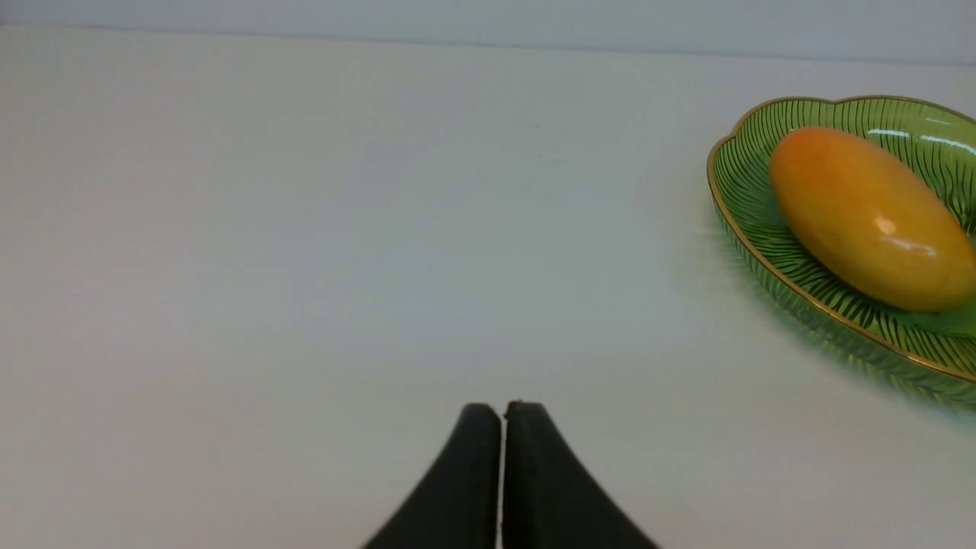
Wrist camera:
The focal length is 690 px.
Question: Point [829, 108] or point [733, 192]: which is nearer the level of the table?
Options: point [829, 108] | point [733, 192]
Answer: point [733, 192]

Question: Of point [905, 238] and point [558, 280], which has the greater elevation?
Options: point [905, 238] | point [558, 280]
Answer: point [905, 238]

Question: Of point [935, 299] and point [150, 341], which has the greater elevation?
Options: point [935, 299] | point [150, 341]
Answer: point [935, 299]

